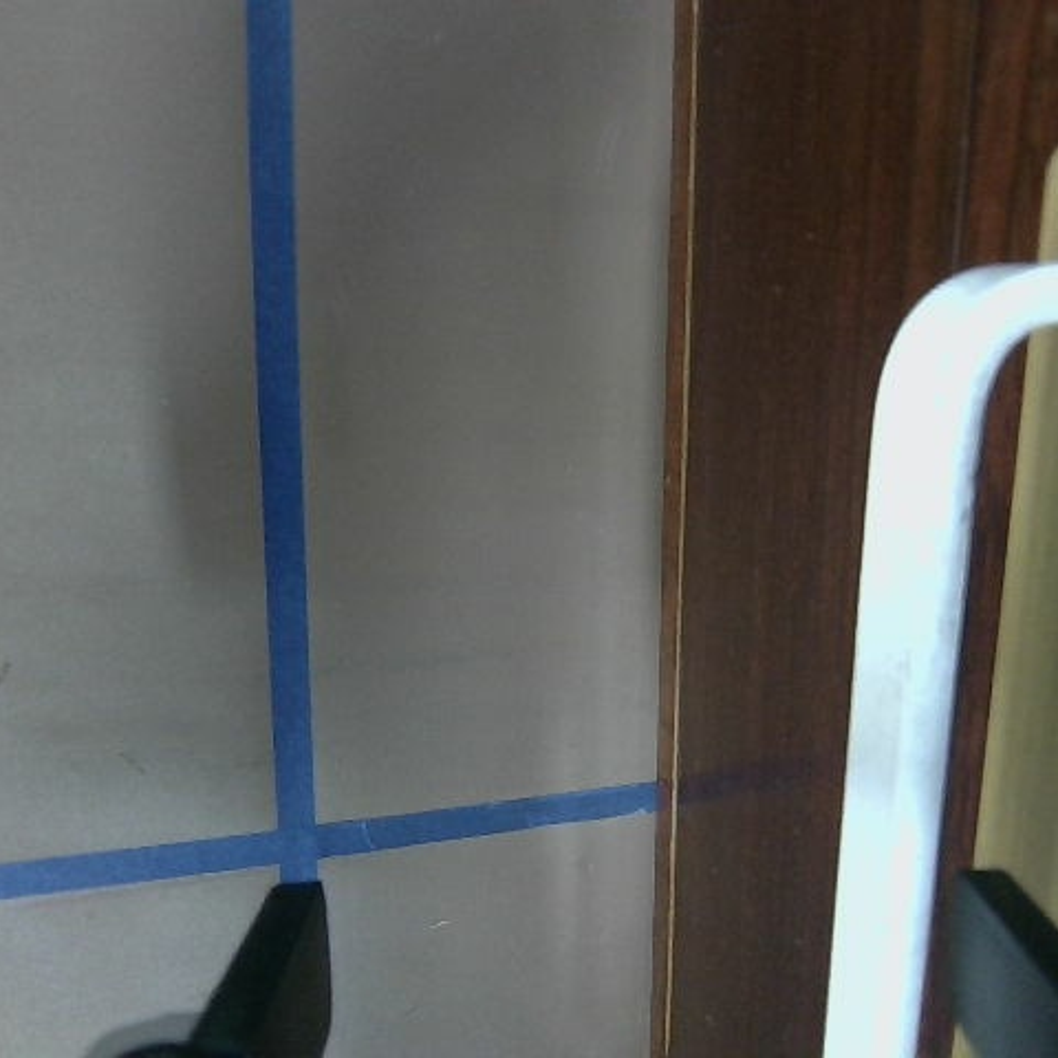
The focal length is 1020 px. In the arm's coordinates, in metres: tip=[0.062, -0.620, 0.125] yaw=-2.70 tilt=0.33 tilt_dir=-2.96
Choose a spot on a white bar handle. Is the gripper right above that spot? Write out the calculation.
White bar handle: at (922, 660)
Spot straight below the gripper: (451, 658)
Gap right in the picture ≈ 0.030 m
Gap up in the picture ≈ 0.044 m
Picture right, in the arm's axes = (cos(yaw), sin(yaw)) = (cos(-2.70), sin(-2.70)) = (-0.904, -0.427)
Picture up, in the arm's axes = (-sin(yaw), cos(yaw)) = (0.427, -0.904)
Move = gap right · picture right + gap up · picture up = 0.030 · (-0.904, -0.427) + 0.044 · (0.427, -0.904) = (-0.008, -0.053) m
New position = tip + move = (0.062, -0.620) + (-0.008, -0.053) = (0.054, -0.673) m
Length of the move = √((-0.008)² + (-0.053)²) = 0.054 m
Lined up (within 0.02 m)? 0.054 ≥ 0.02, so no
